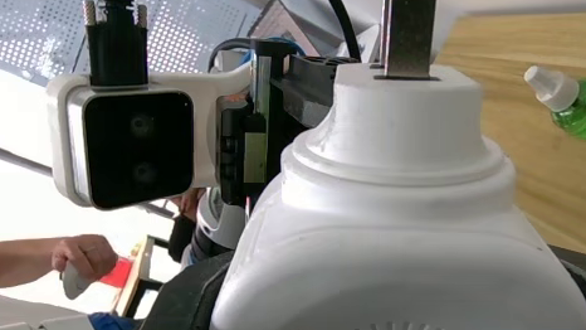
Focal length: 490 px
To blur out the bottle at <584, 106> for privacy, which half of the image can stay sharp, right or left?
left
Facing the lens head-on, would the bottle at <584, 106> be off to your right or left?
left
For someone being photographed and looking back at this camera, is the white cap at <556, 90> on their left or right?
left
